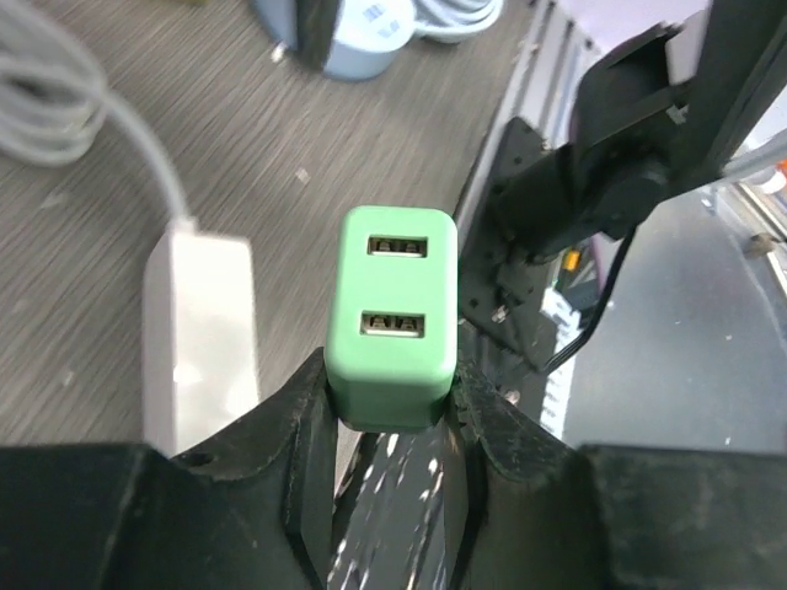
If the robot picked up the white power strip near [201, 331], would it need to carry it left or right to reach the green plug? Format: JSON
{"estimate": "right"}
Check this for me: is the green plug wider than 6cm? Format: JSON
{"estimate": false}
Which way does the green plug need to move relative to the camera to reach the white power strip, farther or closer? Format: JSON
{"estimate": "farther"}
